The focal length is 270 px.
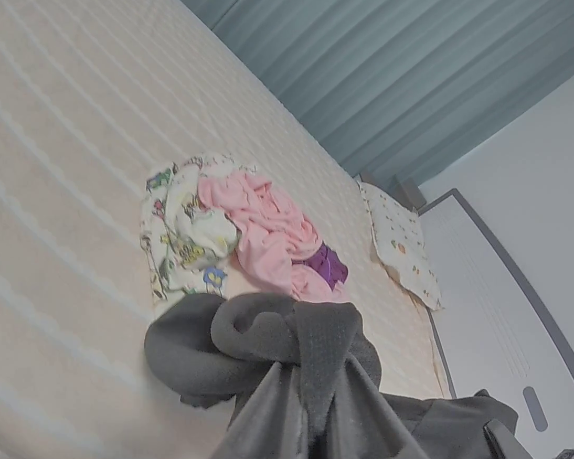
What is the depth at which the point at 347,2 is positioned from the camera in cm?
121.2

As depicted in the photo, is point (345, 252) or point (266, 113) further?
point (266, 113)

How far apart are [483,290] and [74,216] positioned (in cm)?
128.9

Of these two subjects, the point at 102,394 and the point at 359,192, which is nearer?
the point at 102,394

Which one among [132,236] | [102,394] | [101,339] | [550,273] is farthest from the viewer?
[550,273]

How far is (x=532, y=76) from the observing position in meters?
1.203

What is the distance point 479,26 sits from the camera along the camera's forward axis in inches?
44.30

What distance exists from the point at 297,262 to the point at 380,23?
1.518 metres

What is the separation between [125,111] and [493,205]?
1574 mm

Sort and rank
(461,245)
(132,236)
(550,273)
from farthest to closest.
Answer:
(461,245) > (550,273) > (132,236)

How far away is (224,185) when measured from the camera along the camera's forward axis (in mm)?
439

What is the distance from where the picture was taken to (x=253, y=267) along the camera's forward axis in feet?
1.418

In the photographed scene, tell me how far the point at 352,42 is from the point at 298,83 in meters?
0.405

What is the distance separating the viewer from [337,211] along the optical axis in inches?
38.77

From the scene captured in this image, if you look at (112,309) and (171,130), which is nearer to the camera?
(112,309)

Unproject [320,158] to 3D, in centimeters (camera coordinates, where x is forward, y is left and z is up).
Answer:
(124.5, -15.6, 33.5)

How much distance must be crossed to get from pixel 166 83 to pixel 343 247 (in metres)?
0.677

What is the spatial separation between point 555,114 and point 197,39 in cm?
202.3

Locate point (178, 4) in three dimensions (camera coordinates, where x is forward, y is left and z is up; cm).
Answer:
(100.0, 53.6, 104.0)

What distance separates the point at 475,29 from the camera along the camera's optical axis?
114.1cm

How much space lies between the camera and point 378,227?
3.709ft

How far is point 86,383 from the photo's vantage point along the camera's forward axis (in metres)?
0.212

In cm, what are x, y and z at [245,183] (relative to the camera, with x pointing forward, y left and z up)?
(46.4, 7.1, 7.9)
